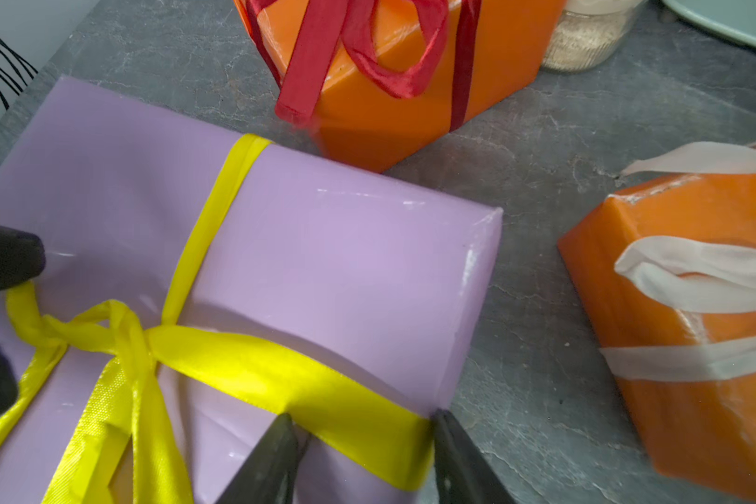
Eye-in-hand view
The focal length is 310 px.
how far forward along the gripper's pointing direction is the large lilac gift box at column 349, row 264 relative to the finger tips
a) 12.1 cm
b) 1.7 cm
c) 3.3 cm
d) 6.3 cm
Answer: c
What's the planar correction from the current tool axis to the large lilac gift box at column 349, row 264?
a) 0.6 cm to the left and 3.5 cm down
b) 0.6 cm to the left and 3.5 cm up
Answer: b
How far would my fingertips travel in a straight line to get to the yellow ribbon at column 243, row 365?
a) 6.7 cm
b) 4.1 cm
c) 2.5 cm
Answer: b
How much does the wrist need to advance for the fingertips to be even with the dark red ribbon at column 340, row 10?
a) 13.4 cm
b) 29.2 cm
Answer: a
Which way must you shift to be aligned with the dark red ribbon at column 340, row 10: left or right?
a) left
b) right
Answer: a
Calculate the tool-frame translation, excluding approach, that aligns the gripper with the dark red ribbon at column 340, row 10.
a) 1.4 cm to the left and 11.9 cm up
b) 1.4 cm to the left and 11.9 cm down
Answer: a
